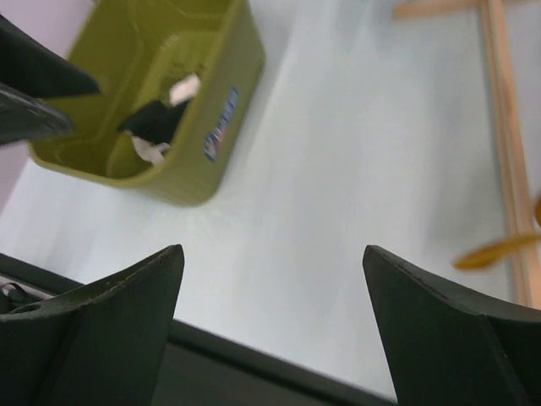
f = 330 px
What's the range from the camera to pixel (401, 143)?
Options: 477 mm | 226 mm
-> 477 mm
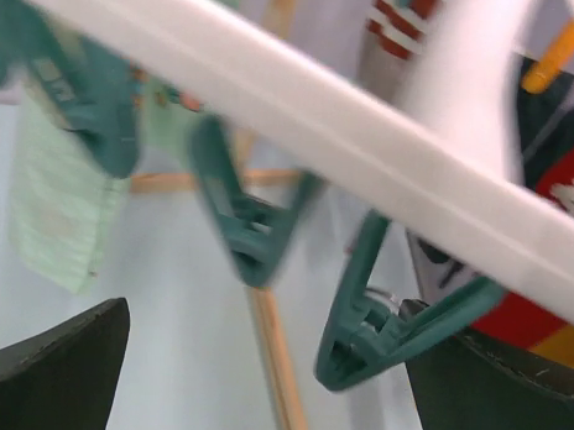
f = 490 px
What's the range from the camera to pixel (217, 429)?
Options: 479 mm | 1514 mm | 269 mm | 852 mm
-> 479 mm
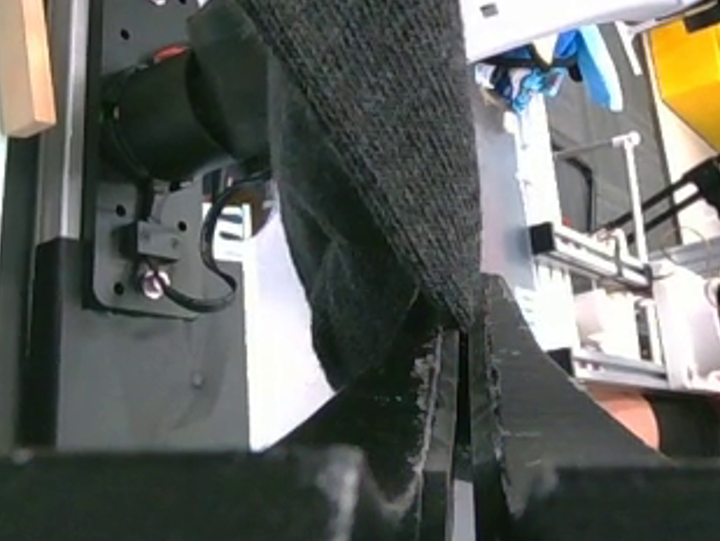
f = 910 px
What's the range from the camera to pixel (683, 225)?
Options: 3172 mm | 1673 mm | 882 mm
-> 3172 mm
